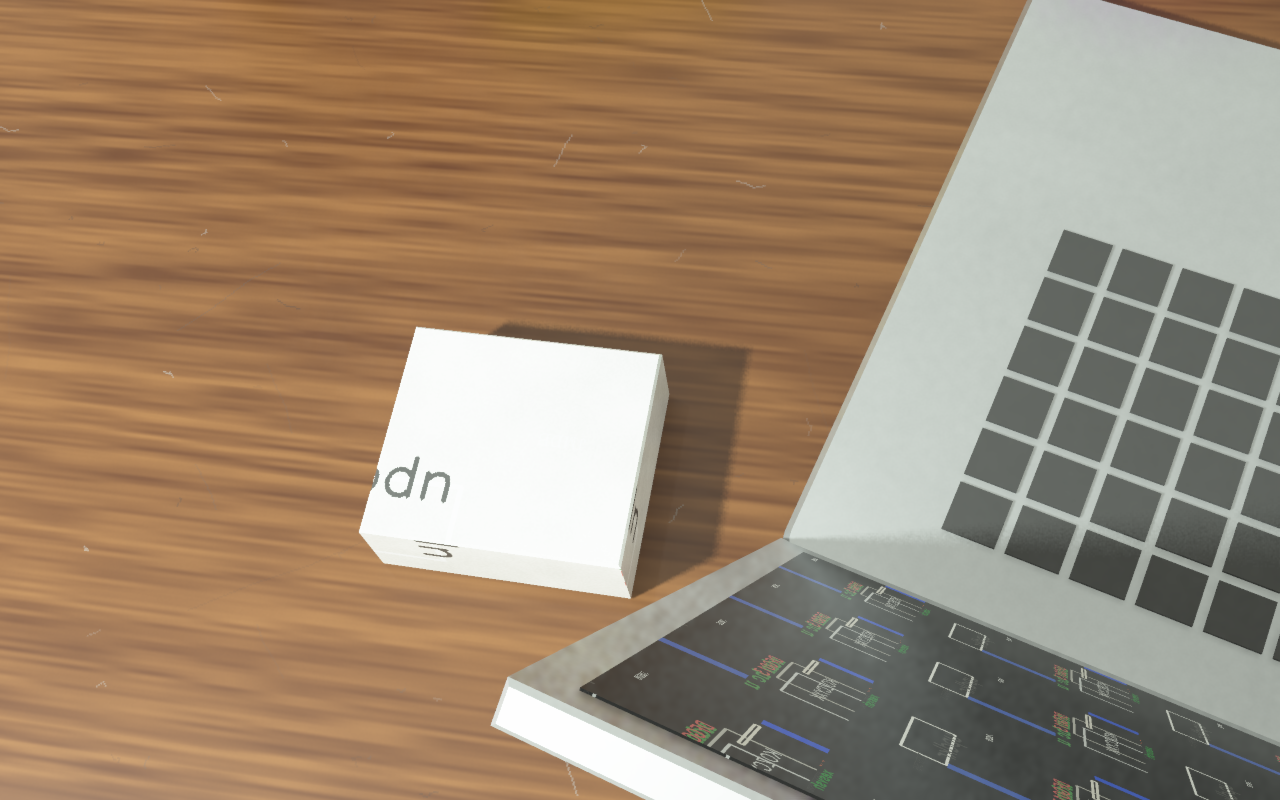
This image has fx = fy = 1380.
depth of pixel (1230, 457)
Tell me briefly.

That's 405 millimeters.

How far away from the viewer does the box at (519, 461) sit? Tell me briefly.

Close to 409 millimeters.

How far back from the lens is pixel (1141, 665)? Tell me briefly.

Roughly 382 millimeters from the viewpoint.

